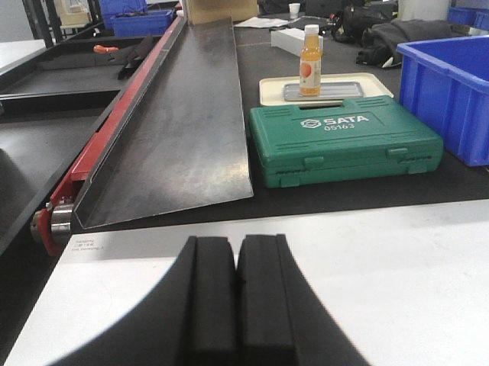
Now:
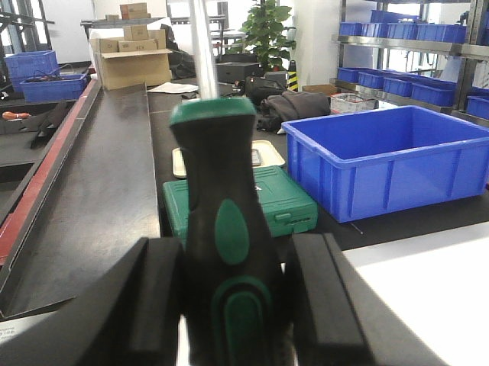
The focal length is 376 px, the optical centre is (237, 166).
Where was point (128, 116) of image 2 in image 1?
[213, 48]
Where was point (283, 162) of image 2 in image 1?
[391, 95]
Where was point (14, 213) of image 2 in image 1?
[99, 132]
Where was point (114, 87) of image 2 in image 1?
[200, 21]
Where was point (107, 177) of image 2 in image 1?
[190, 103]
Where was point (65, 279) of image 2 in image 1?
[145, 197]
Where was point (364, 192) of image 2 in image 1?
out of view
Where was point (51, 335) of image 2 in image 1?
on the gripper
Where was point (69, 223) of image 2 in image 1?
[151, 144]
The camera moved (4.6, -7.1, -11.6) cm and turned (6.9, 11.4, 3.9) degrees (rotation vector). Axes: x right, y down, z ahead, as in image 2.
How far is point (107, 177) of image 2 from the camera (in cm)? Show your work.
Same point in image 1: (190, 103)
Lens distortion: small
Without the rotation = (190, 103) rotated by (-6.9, -11.4, -3.9) degrees = (109, 153)
Disparity in y = 153 - 177 = -24 px
Pixels from centre = 153 - 166 = -13 px
Depth = (focal length * move down - pixels from centre * move ahead) / disparity = (376 * (-7.1) - (-13) * (-11.6)) / (-24) = (-2669.6 - 150.8) / (-24) = -2820.4 / (-24) = 117.5 cm
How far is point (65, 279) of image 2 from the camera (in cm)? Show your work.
Same point in image 1: (145, 197)
Lens distortion: small
Without the rotation = (145, 197) rotated by (-6.9, -11.4, -3.9) degrees = (62, 257)
Disparity in y = 257 - 279 = -22 px
Pixels from centre = 257 - 166 = 91 px
Depth = (focal length * move down - pixels from centre * move ahead) / disparity = (376 * (-7.1) - 91 * (-11.6)) / (-22) = (-2669.6 - (-1055.6)) / (-22) = -1614 / (-22) = 73.4 cm
